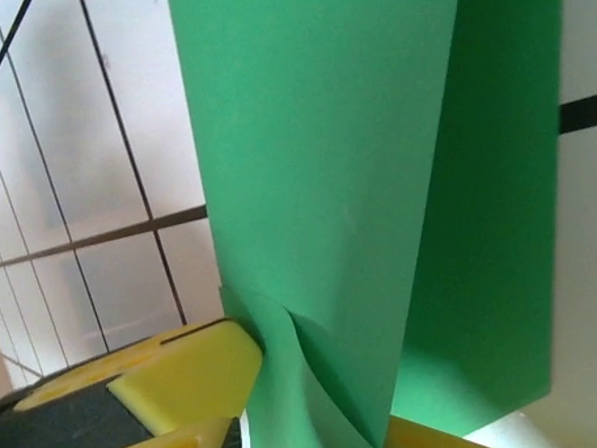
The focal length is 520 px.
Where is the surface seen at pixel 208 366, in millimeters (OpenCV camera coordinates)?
(-23, 37, 131)

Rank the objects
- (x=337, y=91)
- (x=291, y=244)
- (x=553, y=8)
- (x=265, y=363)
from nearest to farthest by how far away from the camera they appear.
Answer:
(x=553, y=8) < (x=337, y=91) < (x=291, y=244) < (x=265, y=363)

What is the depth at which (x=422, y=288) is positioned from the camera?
0.10 metres

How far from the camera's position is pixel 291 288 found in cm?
11.5

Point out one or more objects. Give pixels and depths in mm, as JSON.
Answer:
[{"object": "sheet", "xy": [314, 127], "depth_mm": 98}]

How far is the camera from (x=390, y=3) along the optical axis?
0.08 meters

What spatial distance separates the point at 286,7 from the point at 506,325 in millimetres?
69

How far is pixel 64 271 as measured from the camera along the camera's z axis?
0.28 meters

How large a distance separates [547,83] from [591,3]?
1.1cm

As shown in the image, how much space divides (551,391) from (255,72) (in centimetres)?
8.1

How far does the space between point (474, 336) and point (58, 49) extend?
185mm

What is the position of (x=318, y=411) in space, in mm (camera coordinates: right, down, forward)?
(4, 38, 102)

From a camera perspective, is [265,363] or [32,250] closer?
[265,363]

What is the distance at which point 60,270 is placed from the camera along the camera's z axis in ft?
0.94

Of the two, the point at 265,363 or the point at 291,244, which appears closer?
the point at 291,244

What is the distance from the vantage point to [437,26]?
0.07m

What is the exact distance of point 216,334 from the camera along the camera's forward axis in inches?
5.44

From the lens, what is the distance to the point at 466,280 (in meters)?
0.09
